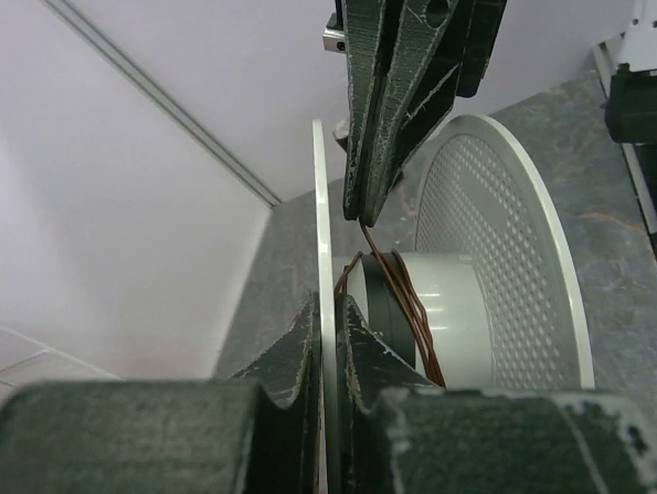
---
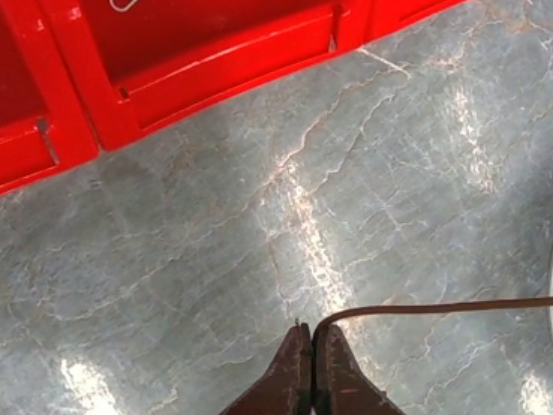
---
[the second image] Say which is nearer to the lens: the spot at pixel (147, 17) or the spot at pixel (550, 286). spot at pixel (147, 17)
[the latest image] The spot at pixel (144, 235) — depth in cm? 27.0
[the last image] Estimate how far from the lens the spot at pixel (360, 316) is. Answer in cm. 30.7
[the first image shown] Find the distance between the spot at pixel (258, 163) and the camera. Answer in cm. 101.3
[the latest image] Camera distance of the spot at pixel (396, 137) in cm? 30.7
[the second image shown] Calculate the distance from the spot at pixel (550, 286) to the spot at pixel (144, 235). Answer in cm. 24.4
